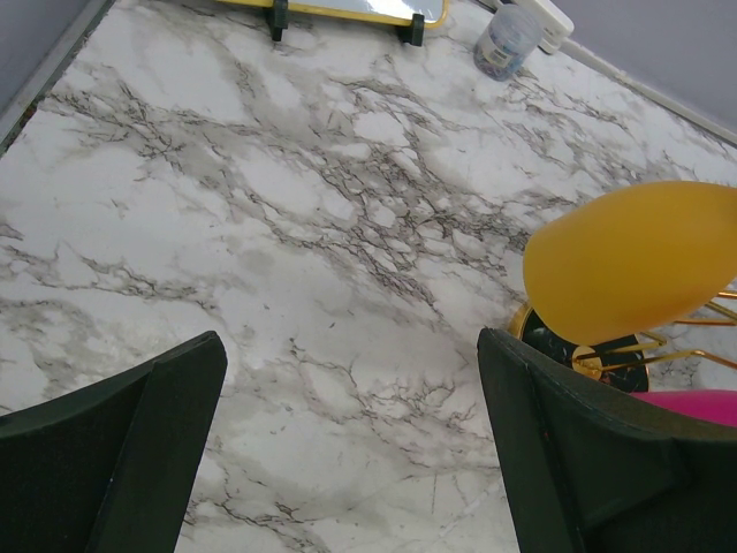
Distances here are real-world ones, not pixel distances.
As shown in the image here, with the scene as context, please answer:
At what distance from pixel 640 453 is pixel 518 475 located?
0.06 metres

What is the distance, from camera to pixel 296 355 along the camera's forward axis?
356 mm

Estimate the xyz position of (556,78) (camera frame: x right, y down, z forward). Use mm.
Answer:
(235, -260, 572)

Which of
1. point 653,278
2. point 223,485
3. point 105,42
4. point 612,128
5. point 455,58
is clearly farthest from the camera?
point 612,128

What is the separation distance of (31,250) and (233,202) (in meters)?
0.15

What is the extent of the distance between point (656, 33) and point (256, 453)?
0.70 meters

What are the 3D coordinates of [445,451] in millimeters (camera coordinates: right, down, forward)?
(60, 139, 372)

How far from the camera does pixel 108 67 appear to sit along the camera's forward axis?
1.242ft

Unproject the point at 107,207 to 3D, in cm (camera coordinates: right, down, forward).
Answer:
(-20.4, -5.7, 34.3)

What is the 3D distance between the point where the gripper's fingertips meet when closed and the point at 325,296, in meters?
0.23

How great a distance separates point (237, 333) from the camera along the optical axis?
0.35 meters

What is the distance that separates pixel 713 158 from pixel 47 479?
2.646 feet

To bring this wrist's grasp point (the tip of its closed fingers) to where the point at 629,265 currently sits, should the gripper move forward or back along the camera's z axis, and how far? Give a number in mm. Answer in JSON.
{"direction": "forward", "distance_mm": 68}

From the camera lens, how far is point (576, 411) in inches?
3.18

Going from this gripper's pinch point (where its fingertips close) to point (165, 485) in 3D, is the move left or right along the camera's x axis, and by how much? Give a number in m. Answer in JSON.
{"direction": "left", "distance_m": 0.041}

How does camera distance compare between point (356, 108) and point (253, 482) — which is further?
point (356, 108)

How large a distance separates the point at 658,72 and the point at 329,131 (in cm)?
51.4

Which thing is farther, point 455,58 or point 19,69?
point 455,58

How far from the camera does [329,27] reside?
473mm

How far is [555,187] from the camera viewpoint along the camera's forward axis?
1.675 feet

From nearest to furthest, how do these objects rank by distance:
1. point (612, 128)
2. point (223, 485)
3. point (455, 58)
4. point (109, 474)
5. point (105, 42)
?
point (109, 474), point (223, 485), point (105, 42), point (455, 58), point (612, 128)

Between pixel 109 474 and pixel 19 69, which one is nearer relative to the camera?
pixel 109 474

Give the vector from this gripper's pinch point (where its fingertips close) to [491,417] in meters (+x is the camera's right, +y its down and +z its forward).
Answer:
(0.043, 0.022, -0.013)

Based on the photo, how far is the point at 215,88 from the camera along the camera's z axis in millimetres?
406

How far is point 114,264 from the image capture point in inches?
13.09

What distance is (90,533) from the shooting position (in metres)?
0.08

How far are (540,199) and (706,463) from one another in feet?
1.59
